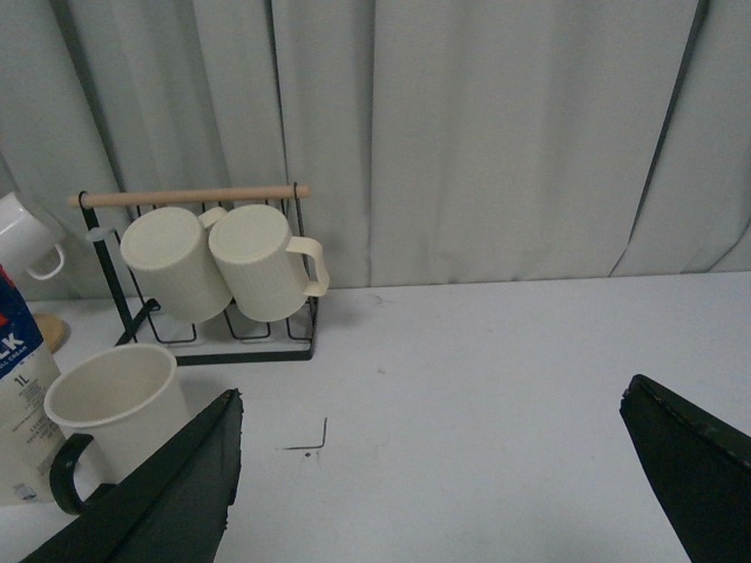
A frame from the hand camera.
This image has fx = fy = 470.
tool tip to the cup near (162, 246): 384 mm
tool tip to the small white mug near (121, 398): 406 mm
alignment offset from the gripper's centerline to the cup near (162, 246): 203 mm to the left, then 110 mm down
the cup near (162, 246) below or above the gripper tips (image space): above
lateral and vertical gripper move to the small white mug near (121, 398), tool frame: 239 mm to the left, then 227 mm down
